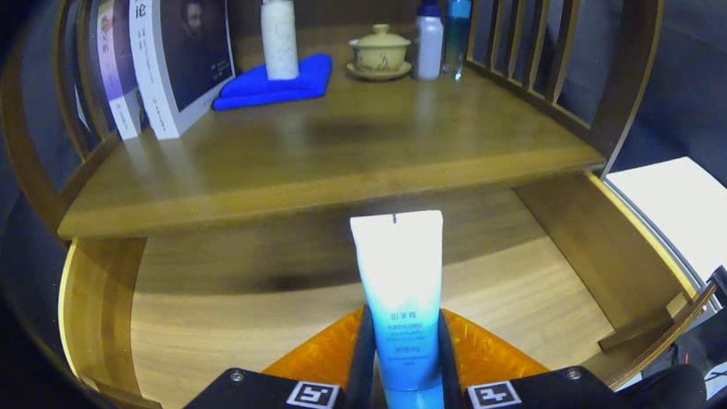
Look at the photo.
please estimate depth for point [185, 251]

It's about 0.279 m away.

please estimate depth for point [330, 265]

It's about 0.264 m away.

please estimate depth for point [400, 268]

It's about 0.126 m away.

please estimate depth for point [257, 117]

It's about 0.293 m away.

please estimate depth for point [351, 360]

It's about 0.098 m away.

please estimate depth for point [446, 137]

It's about 0.242 m away.

